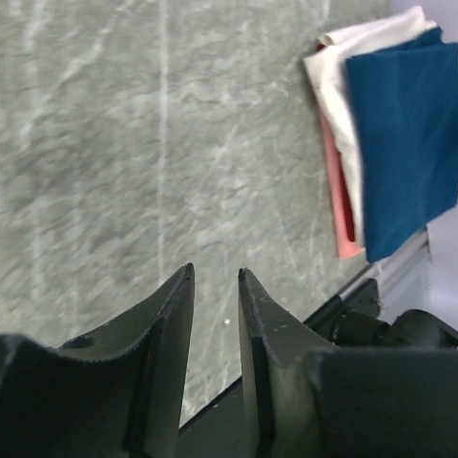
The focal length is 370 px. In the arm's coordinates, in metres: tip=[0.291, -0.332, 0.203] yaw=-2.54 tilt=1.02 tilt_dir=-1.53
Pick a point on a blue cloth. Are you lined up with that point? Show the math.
Blue cloth: pixel (406, 85)
Where the gripper would land if lowered vertically: (69, 238)
Offset right in the picture ≈ 0.317 m
Offset up in the picture ≈ 0.156 m
Picture right, in the arm's axes = (cos(yaw), sin(yaw)) = (cos(-2.54), sin(-2.54)) = (-0.824, -0.566)
Picture up, in the arm's axes = (-sin(yaw), cos(yaw)) = (0.566, -0.824)
Move = offset right × picture right + offset up × picture up = 0.317 × (-0.824, -0.566) + 0.156 × (0.566, -0.824) = (-0.173, -0.308) m
Goal = tip + move = (0.291, -0.332) + (-0.173, -0.308) = (0.118, -0.640) m
Length of the move = √((-0.173)² + (-0.308)²) = 0.353 m
Lined up (within 0.02 m)? 0.353 ≥ 0.02, so no
